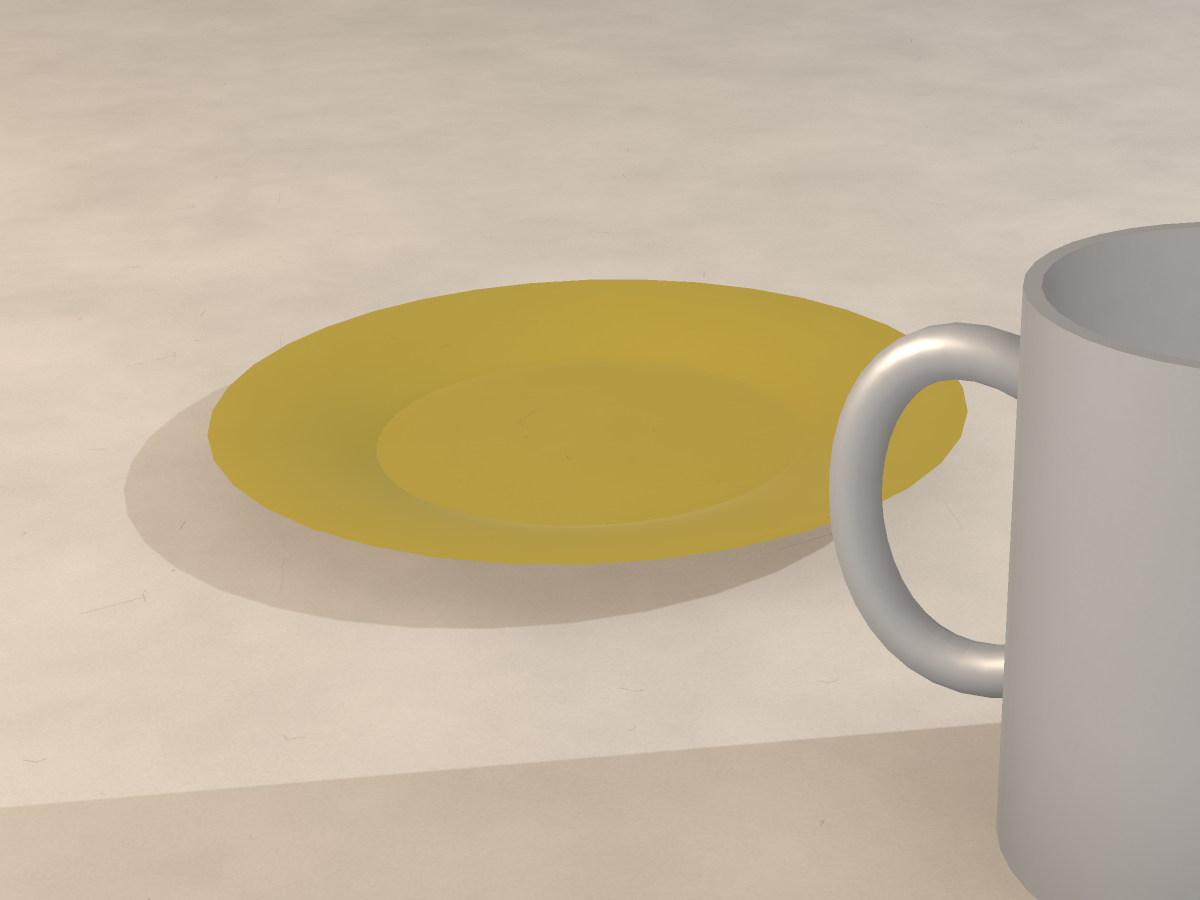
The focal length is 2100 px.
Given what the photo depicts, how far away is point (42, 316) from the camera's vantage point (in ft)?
2.177

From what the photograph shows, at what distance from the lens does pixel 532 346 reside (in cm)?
60.3

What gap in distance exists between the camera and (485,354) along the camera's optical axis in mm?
599

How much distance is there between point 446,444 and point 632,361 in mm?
75

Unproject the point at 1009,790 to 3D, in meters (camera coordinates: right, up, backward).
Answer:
(0.072, -0.060, -0.367)

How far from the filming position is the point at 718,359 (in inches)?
23.29

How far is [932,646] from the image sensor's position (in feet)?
1.267

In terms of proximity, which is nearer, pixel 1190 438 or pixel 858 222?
pixel 1190 438

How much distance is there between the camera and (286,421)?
1.786ft

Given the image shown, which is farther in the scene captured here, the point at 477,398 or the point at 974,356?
the point at 477,398

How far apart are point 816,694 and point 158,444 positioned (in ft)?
0.712

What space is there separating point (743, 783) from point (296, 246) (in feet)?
1.229

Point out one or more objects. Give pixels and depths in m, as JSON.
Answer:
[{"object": "plate", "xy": [568, 421], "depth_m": 0.558}]

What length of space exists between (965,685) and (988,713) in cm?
3.8

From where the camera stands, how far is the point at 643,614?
1.522 ft

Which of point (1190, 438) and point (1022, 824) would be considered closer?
point (1190, 438)

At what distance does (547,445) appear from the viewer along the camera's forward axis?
1.783ft

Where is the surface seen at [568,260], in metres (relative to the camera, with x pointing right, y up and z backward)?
(-0.010, 0.063, -0.699)
